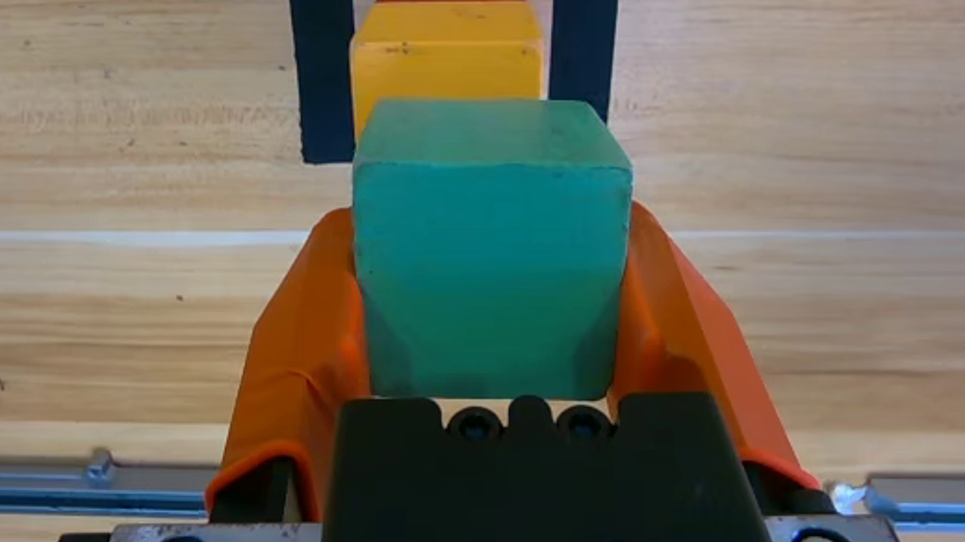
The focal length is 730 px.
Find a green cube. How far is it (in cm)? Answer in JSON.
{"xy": [492, 205], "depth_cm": 11.0}
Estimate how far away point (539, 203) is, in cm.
11.0
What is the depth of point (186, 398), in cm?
29.9
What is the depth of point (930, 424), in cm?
28.9
